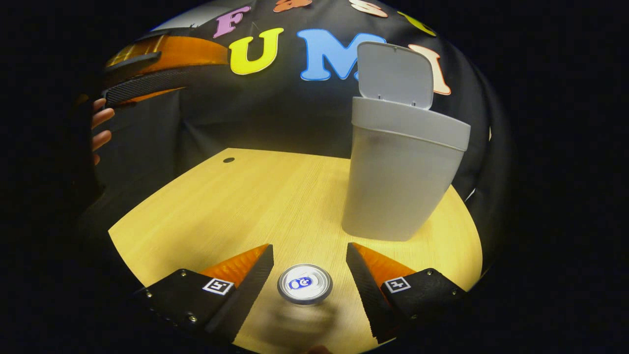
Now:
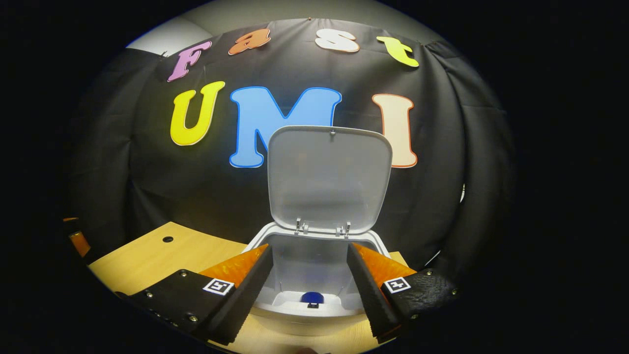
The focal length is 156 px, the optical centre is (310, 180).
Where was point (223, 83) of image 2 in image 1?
[281, 29]
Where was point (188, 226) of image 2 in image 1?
[248, 147]
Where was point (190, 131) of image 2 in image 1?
[255, 62]
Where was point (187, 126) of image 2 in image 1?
[251, 59]
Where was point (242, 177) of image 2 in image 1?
[308, 93]
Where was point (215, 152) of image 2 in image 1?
[284, 72]
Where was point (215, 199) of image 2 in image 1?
[283, 114]
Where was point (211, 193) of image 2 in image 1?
[279, 108]
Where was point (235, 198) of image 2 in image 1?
[304, 109]
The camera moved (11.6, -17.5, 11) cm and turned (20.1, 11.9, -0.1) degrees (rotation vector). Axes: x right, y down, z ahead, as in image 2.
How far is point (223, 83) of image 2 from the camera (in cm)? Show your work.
Match in image 1: (281, 29)
Lens distortion: too large to triangulate
Depth ≈ 40.6 cm
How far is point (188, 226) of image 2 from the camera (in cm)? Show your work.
Match in image 1: (248, 147)
Lens distortion: too large to triangulate
Depth ≈ 52.2 cm
